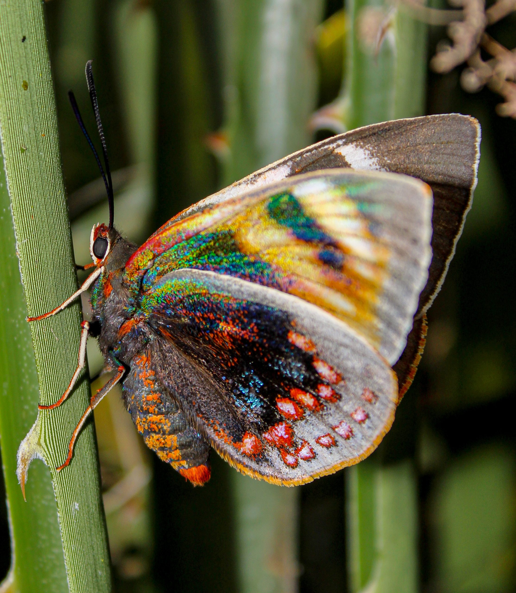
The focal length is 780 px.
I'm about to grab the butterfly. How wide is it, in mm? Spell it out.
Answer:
Fifty-eight millimetres.
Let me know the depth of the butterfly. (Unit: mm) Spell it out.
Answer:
Ninety-three millimetres.
